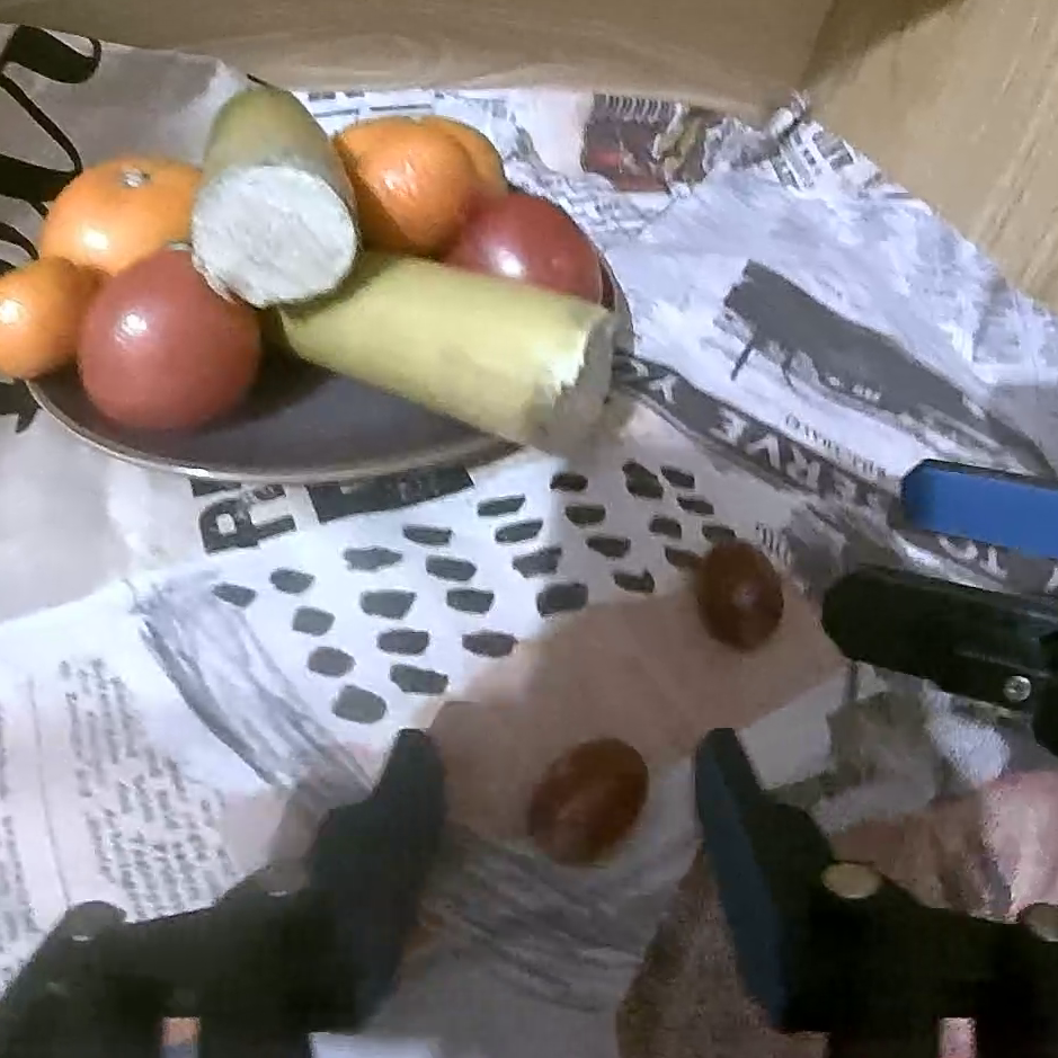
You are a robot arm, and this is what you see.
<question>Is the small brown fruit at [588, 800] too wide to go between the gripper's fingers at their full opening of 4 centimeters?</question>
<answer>Nope</answer>
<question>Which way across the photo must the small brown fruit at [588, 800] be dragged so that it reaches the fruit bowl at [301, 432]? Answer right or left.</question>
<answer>Left</answer>
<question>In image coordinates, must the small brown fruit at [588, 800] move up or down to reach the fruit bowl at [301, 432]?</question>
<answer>Up</answer>
